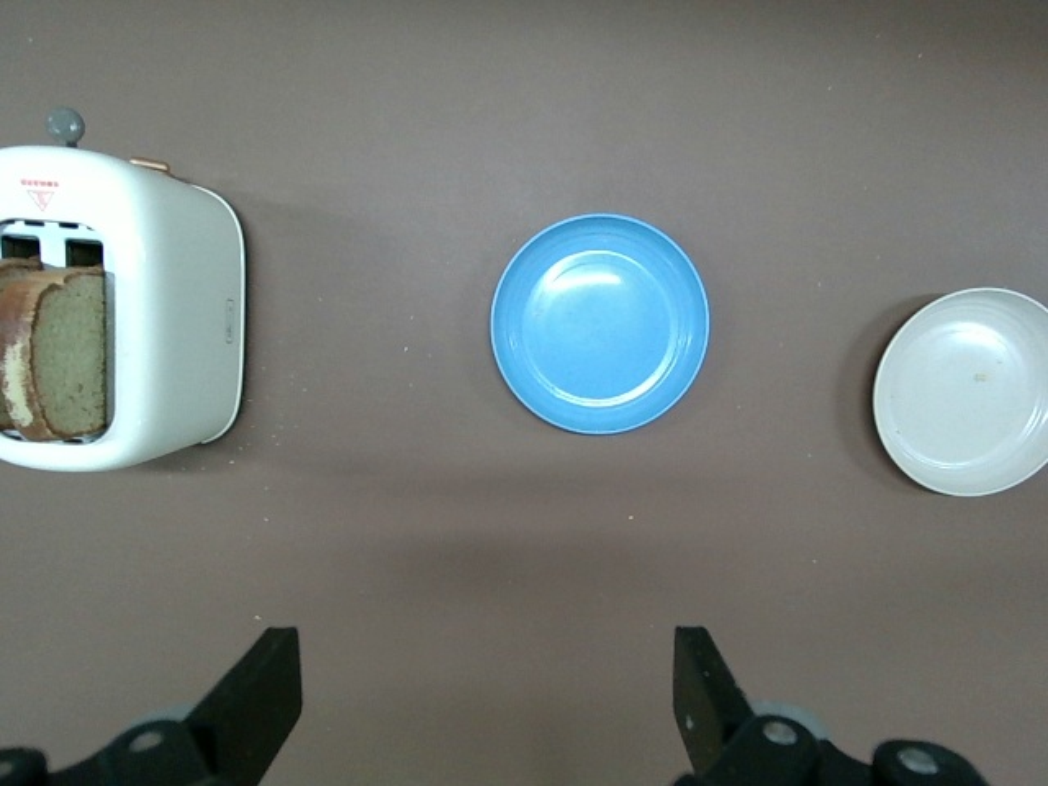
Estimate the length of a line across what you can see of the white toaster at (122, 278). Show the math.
Actual size: about 21.1 cm
Opposite edges: (122, 161), (122, 465)
Size in pixels = 465 - 161 = 304 px
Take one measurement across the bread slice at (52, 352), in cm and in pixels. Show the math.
Actual size: about 10.2 cm
Opposite edges: (51, 271), (54, 438)
Size in pixels = sqrt((54 - 51)^2 + (438 - 271)^2) = 167 px
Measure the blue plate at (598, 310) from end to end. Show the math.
Actual size: about 19.9 cm
Opposite edges: (600, 215), (600, 433)
Size in pixels = 433 - 215 = 218 px
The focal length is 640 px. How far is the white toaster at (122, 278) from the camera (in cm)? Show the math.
Distance from the camera = focal length * actual size / size in pixels = 640 * 21.1 / 304 = 44.4 cm
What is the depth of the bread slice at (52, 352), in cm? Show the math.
Distance from the camera = focal length * actual size / size in pixels = 640 * 10.2 / 167 = 39.1 cm
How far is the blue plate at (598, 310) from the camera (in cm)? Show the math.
Distance from the camera = focal length * actual size / size in pixels = 640 * 19.9 / 218 = 58.4 cm
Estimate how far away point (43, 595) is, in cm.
61.5
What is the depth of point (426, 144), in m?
0.58
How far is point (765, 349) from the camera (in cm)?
60.7
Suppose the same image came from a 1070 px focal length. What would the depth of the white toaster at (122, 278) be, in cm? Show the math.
Distance from the camera = focal length * actual size / size in pixels = 1070 * 21.1 / 304 = 74.3 cm
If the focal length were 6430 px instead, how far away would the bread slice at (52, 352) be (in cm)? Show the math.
Distance from the camera = focal length * actual size / size in pixels = 6430 * 10.2 / 167 = 392.7 cm
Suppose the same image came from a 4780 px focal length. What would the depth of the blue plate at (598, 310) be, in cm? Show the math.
Distance from the camera = focal length * actual size / size in pixels = 4780 * 19.9 / 218 = 436.3 cm
